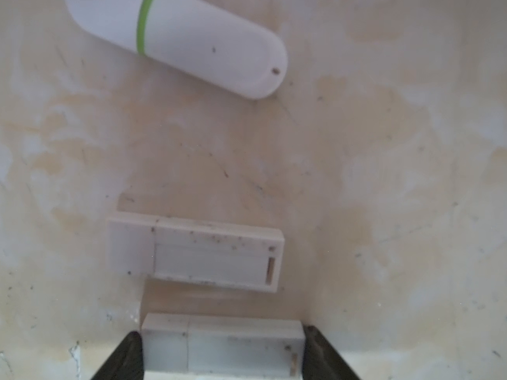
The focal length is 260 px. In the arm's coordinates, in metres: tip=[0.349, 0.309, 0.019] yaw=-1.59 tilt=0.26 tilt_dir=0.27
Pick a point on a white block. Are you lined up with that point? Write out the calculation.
White block: pixel (176, 249)
Spot straight below the gripper: (222, 343)
Error right in the image ≈ -0.015 m
Error up in the image ≈ 0.036 m
Image right, in the arm's axes = (cos(yaw), sin(yaw)) = (cos(-1.59), sin(-1.59)) = (-0.019, -1.000)
Image up, in the arm's axes = (-sin(yaw), cos(yaw)) = (1.000, -0.019)
Move = error right * image right + error up * image up = -0.015 * (-0.019, -1.000) + 0.036 * (1.000, -0.019) = (0.036, 0.014) m
New position = tip + move = (0.349, 0.309) + (0.036, 0.014) = (0.385, 0.323) m
Distance to move = sqrt(0.036^2 + 0.014^2) = 0.039 m
Lined up (within 0.02 m)? 0.039 >= 0.02, so no
